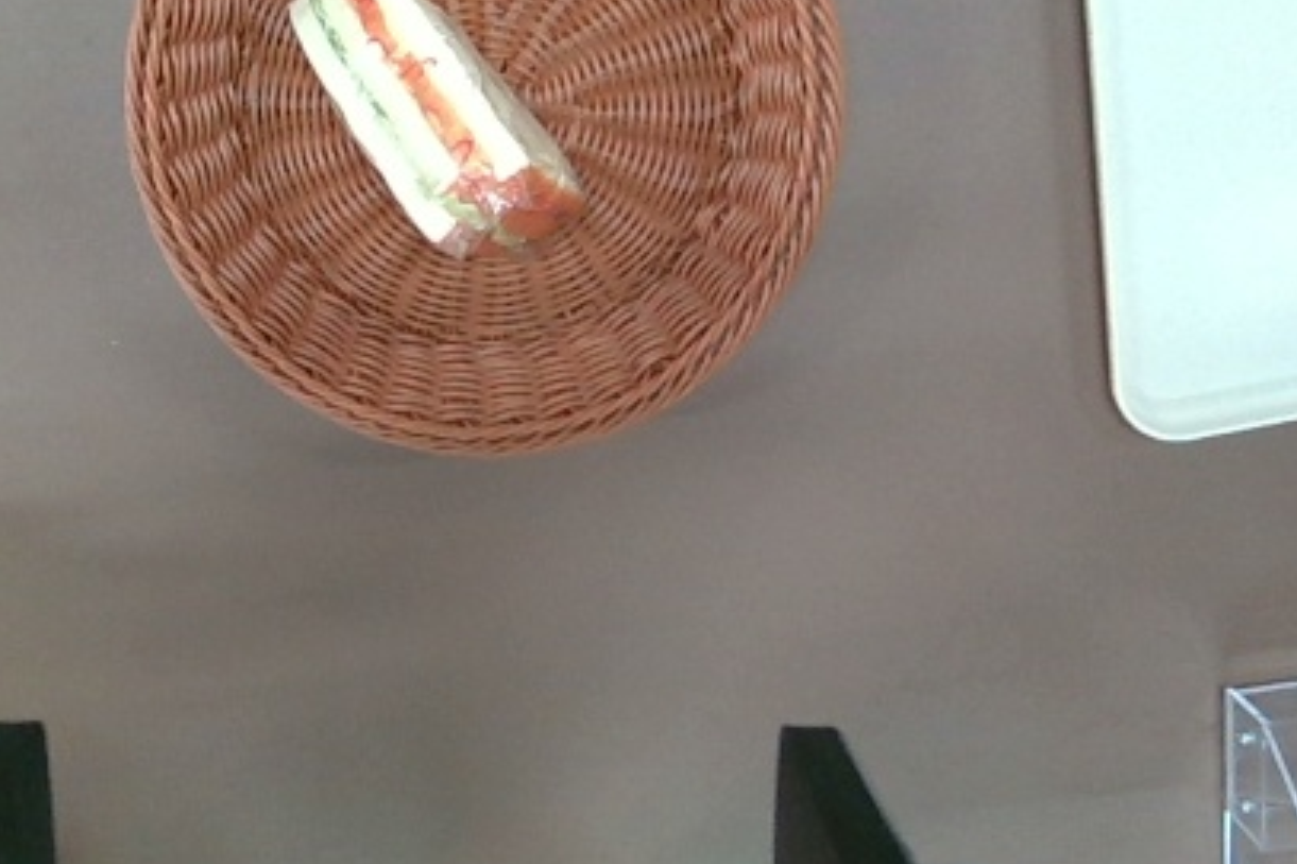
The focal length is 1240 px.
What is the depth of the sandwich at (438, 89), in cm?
46.7
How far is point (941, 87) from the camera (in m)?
0.556
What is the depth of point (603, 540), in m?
0.617
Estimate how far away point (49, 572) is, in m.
0.624
